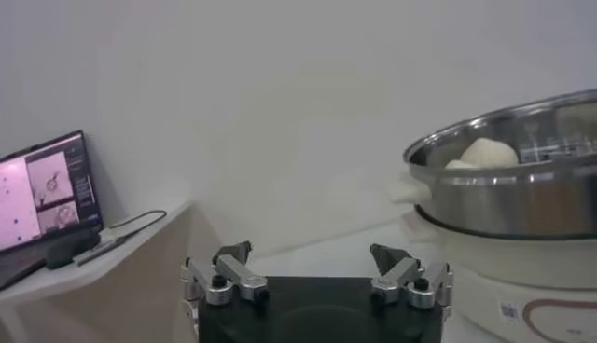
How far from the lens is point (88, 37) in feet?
2.43

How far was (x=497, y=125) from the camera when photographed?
47.4cm

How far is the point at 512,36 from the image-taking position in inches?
24.41

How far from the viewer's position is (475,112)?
0.66 meters

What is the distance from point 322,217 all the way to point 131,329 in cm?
66.1

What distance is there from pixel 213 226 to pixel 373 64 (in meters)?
0.55

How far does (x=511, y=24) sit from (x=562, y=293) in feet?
1.82

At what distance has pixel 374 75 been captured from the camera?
2.219ft

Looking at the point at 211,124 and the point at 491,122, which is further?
the point at 211,124

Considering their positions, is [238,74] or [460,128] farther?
[238,74]

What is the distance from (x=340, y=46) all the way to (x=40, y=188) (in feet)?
2.73

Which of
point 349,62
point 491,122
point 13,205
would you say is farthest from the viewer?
point 13,205

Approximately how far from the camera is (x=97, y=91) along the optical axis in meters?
0.76

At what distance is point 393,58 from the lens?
665 millimetres

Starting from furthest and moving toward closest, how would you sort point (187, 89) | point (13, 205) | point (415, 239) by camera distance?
point (13, 205) → point (187, 89) → point (415, 239)

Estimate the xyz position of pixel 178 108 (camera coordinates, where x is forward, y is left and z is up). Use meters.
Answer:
(0.746, 0.295, 0.157)

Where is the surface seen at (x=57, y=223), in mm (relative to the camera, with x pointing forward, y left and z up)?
(772, 616, -128)

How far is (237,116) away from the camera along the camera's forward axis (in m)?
0.73

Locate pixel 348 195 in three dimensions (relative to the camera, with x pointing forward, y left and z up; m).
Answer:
(0.738, -0.117, -0.054)

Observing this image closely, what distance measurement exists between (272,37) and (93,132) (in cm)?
52.0

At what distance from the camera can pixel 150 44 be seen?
724mm

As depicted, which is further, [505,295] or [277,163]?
[277,163]

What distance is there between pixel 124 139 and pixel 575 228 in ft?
2.85
